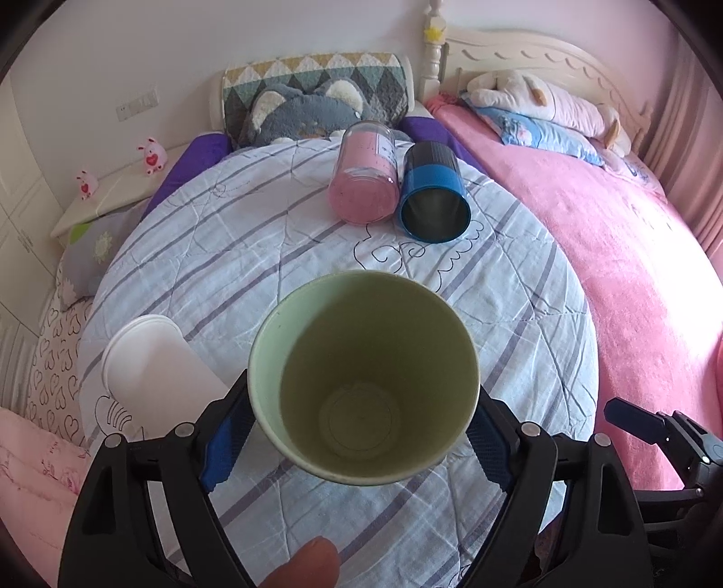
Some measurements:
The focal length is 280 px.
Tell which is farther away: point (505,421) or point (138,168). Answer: point (138,168)
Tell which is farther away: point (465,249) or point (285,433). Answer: point (465,249)
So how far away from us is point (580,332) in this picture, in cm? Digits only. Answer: 19.6
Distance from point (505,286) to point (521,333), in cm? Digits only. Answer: 4.7
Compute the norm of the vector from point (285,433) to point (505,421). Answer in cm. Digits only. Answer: 7.6
